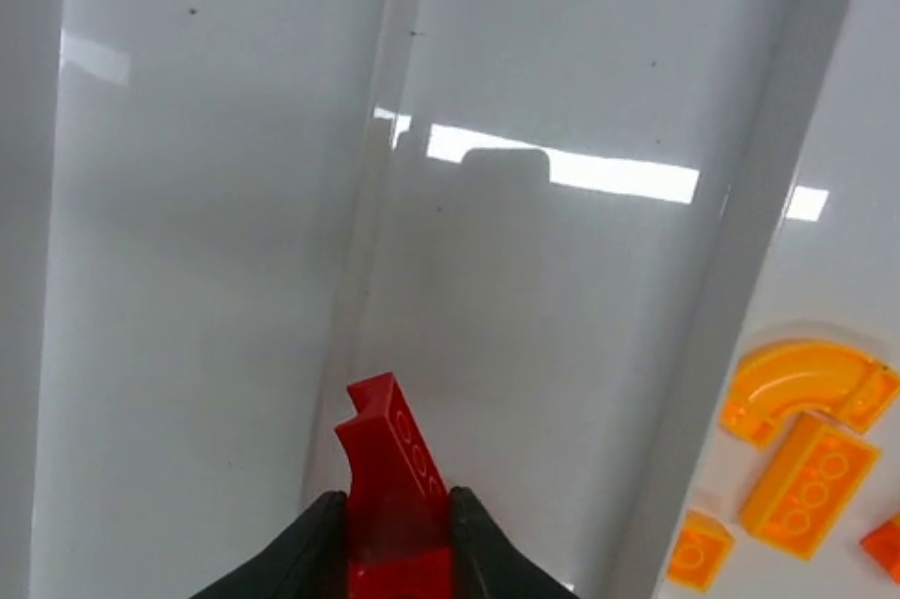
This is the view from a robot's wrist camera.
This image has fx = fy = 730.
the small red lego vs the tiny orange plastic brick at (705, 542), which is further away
The tiny orange plastic brick.

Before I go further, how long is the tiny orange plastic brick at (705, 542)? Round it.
2 cm.

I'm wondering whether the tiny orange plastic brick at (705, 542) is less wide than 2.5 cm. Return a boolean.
True

